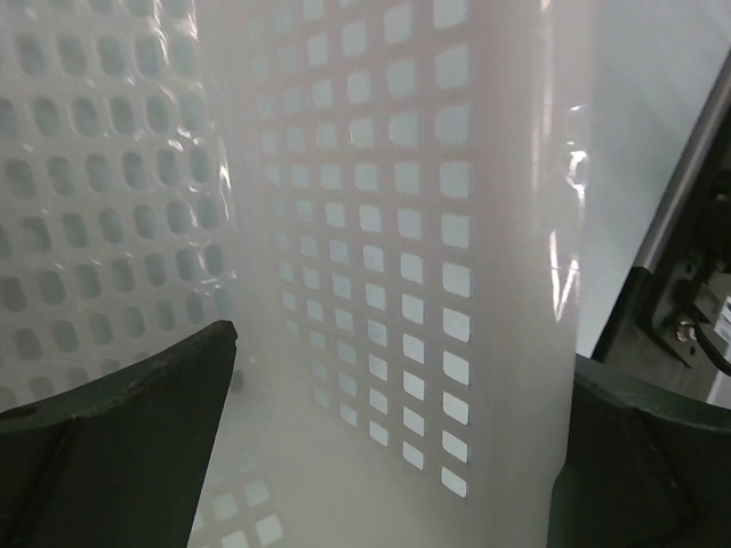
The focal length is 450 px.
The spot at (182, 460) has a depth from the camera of 107 mm.
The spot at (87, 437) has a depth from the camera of 72 mm.
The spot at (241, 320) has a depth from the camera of 171 mm.
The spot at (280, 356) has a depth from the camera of 175 mm.
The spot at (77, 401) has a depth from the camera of 82 mm.
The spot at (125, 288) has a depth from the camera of 150 mm.
